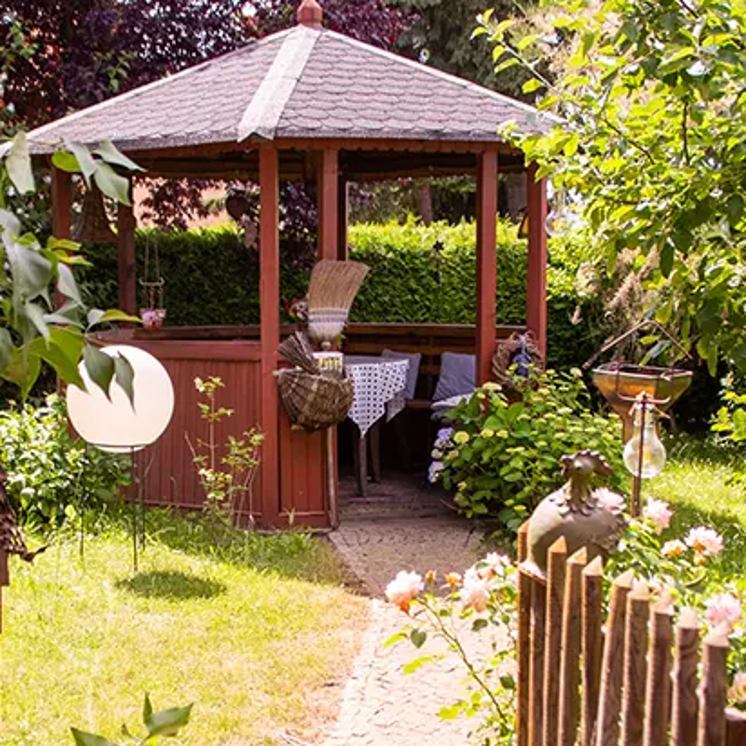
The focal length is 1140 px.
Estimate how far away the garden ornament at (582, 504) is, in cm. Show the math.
Edge pixels: (597, 452), (540, 573)
Physical size ~ 38.6 cm
Size in the image = sqrt((597 - 540)**2 + (573 - 452)**2) = 134 px
Depth = focal length * physical size / size in the image = 1140 * 38.6 / 134 = 328.4 cm
